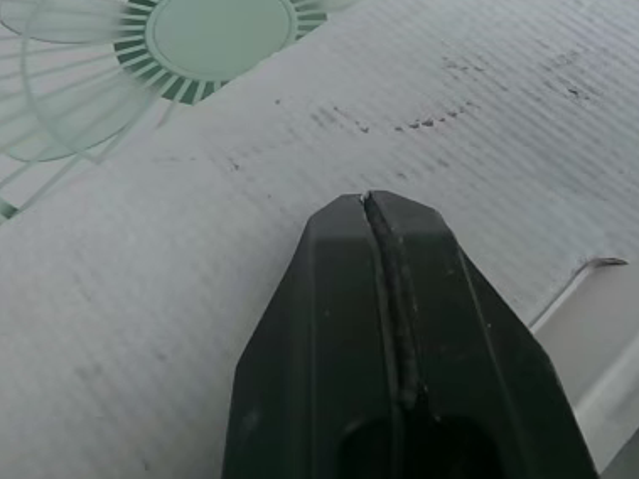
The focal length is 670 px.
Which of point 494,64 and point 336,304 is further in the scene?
point 494,64

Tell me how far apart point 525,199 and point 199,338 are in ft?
0.188

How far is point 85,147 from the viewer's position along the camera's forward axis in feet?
0.389

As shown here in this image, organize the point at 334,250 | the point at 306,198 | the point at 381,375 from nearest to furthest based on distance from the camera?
the point at 381,375 < the point at 334,250 < the point at 306,198

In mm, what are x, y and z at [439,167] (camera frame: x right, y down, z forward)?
(21, -13, 114)

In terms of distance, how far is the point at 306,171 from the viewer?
0.114 metres

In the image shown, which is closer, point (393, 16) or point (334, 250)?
point (334, 250)

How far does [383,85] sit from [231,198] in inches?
1.47

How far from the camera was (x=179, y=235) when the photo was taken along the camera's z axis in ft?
0.355

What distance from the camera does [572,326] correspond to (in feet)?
0.317

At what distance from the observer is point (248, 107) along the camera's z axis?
122mm

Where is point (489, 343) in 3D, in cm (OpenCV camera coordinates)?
(1.7, 1.0, 6.8)

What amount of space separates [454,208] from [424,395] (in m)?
0.054

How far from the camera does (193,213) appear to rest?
11.0cm

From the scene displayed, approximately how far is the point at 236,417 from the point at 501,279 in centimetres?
5.4

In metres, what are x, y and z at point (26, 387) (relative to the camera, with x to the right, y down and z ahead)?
(-0.041, 0.020, 0.096)

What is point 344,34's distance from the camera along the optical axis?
0.131m

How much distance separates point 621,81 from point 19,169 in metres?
0.112

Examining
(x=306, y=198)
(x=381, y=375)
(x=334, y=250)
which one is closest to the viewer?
(x=381, y=375)

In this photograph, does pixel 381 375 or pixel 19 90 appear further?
pixel 19 90

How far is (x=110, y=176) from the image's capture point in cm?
11.4

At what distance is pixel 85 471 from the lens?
0.089 m
